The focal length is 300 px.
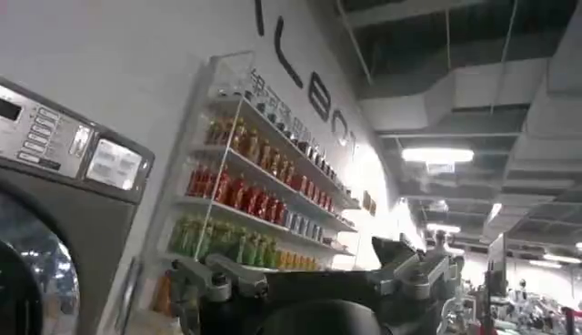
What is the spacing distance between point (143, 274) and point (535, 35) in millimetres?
5118

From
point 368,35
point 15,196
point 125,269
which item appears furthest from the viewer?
point 368,35

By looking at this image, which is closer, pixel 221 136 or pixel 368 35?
pixel 221 136

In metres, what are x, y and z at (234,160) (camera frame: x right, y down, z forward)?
(-0.369, -0.078, 1.840)

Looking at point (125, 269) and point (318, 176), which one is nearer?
point (125, 269)

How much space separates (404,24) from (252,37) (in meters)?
2.83

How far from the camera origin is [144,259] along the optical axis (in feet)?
5.53

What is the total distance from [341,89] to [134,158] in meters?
4.05

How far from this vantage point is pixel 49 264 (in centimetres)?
54.8

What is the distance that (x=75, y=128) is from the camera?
0.57m

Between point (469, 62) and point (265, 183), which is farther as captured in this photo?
point (469, 62)

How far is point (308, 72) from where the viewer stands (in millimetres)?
3477

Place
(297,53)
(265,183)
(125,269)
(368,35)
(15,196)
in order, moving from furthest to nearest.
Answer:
(368,35) > (297,53) > (265,183) > (125,269) > (15,196)

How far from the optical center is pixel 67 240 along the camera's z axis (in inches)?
22.52

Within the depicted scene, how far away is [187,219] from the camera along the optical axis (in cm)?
178.6

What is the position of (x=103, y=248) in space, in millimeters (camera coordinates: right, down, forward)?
(-408, 161, 637)

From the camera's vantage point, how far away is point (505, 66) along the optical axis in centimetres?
407.7

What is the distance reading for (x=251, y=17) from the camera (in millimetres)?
2544

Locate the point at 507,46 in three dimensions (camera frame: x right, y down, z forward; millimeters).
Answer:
(2868, -1698, 4004)

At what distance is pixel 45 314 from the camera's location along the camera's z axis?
548 mm

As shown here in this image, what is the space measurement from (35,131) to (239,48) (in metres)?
2.10

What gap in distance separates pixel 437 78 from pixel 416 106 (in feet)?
1.74

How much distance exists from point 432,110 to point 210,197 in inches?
175.76
